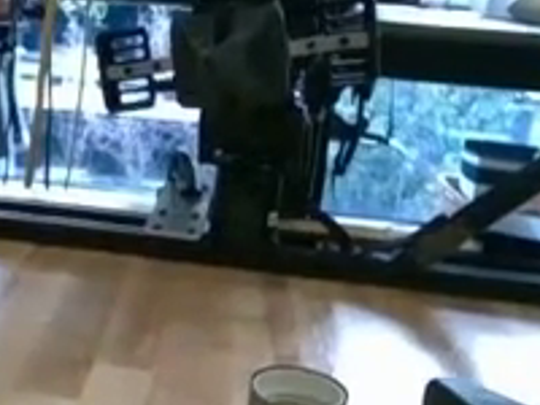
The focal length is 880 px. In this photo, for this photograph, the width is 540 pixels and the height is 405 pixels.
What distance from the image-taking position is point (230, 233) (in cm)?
78.8

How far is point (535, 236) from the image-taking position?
885 millimetres

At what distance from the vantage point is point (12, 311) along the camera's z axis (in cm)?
62.2

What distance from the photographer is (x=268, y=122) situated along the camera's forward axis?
612 millimetres

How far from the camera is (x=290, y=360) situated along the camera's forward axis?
61.3 cm

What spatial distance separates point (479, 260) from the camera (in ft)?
2.750

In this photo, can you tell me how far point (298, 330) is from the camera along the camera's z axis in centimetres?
67.3

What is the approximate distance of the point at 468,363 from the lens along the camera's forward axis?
0.655 metres

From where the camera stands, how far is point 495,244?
2.857 ft
